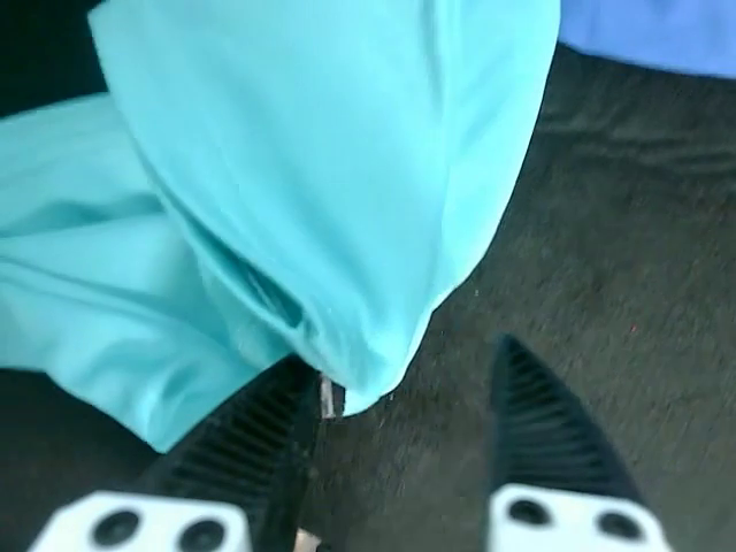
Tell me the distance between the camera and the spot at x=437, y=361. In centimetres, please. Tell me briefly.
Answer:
That's 22.8 centimeters.
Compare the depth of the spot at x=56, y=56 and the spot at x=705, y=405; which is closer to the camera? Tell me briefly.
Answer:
The closer one is the spot at x=56, y=56.
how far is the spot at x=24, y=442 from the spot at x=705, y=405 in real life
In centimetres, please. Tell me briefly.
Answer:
~31.4 centimeters
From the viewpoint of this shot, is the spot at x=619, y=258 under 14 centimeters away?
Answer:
no
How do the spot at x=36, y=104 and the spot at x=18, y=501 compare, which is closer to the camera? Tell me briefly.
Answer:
The spot at x=36, y=104 is closer to the camera.
